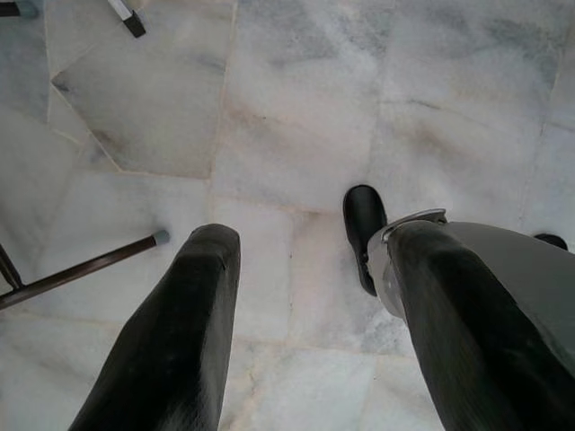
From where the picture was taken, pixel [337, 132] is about 24.6 in away.
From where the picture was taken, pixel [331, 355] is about 26.3 in away.
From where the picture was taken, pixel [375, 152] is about 24.6 in away.
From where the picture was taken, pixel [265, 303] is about 26.1 in away.
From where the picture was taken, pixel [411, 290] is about 3.5 in away.
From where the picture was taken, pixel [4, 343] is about 27.9 in away.
